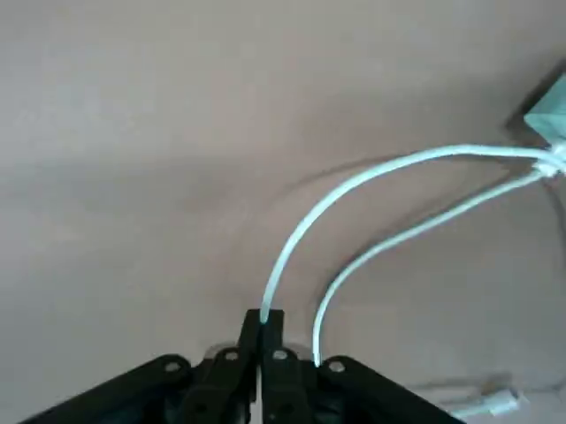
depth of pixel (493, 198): 183 mm.
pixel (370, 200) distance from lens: 187 mm.
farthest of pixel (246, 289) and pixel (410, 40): Pixel (246, 289).
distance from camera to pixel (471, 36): 161 mm.
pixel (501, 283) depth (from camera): 198 mm.
